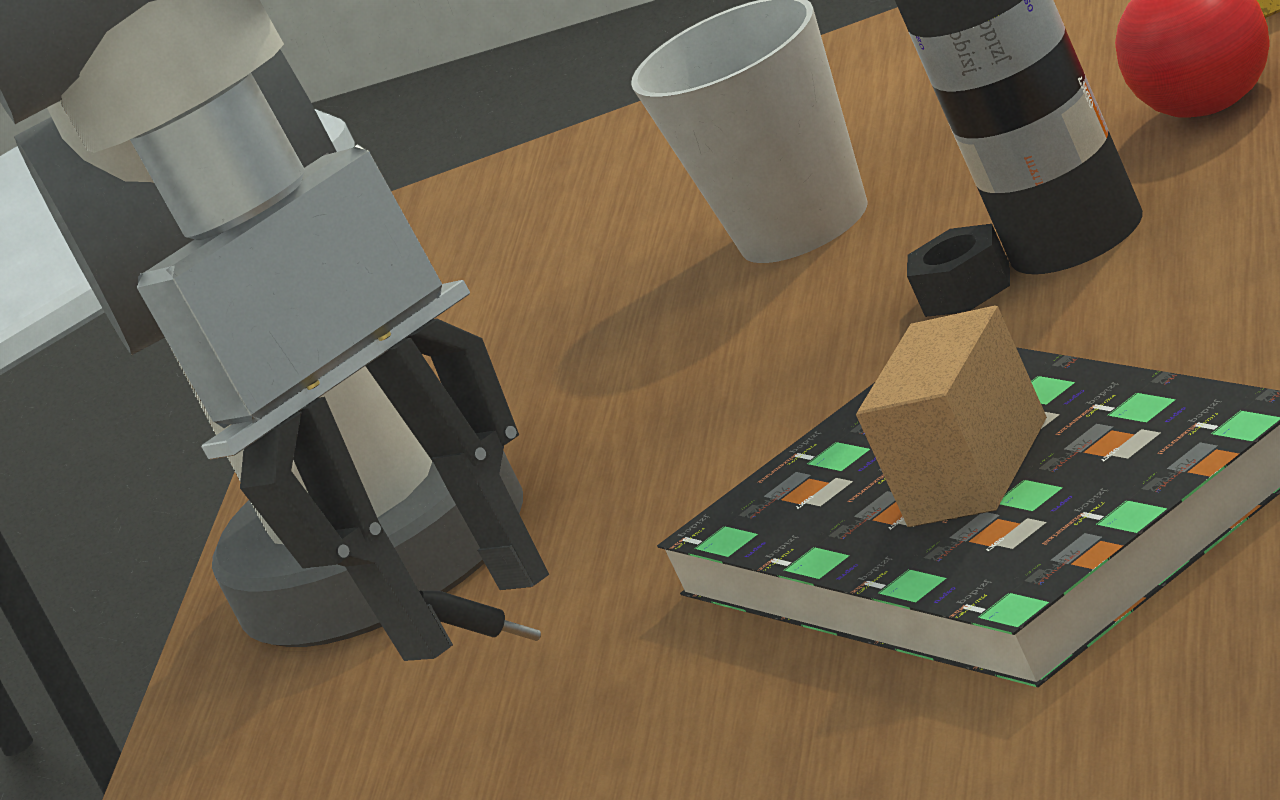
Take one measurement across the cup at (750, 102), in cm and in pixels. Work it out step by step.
True size ≈ 12.0 cm
Edges: (708, 18), (821, 245)
Apparent size = sqrt((821 - 708)^2 + (245 - 18)^2) = 254 px
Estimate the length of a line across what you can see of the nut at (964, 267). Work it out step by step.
True size ≈ 4.1 cm
Edges: (913, 290), (1003, 250)
Apparent size = sqrt((1003 - 913)^2 + (290 - 250)^2) = 98 px
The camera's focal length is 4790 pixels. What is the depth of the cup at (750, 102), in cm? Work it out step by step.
Distance = focal length * true size / apparent size = 4790 * 12.0 / 254 = 226.3 cm
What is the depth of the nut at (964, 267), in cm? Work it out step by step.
Distance = focal length * true size / apparent size = 4790 * 4.1 / 98 = 200.4 cm
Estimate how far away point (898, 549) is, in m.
1.779
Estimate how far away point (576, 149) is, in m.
2.381
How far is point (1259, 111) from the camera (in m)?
2.061
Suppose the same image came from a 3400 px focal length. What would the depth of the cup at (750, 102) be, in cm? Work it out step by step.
Distance = focal length * true size / apparent size = 3400 * 12.0 / 254 = 160.6 cm
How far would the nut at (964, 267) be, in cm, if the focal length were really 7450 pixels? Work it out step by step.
Distance = focal length * true size / apparent size = 7450 * 4.1 / 98 = 311.7 cm
